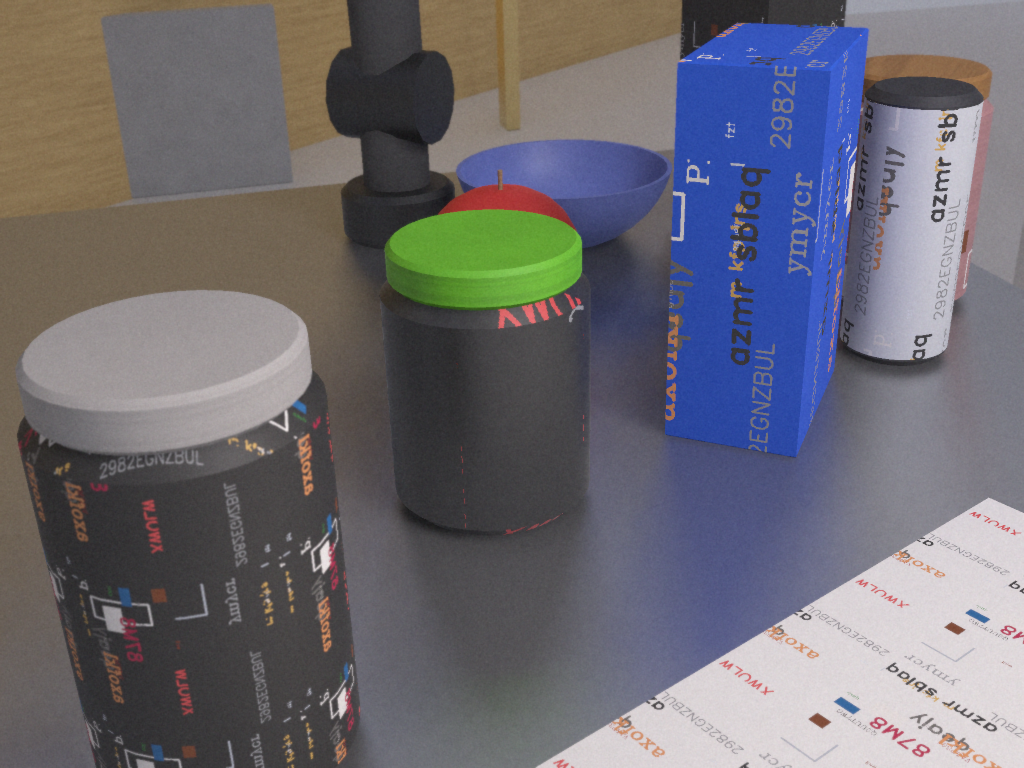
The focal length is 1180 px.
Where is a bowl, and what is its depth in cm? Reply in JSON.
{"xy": [578, 179], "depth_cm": 82.5}
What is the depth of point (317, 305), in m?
0.684
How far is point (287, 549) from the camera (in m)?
0.303
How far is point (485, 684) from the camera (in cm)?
38.3
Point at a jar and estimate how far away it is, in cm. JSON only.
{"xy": [193, 531], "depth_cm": 28.5}
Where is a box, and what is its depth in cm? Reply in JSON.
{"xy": [760, 230], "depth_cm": 47.3}
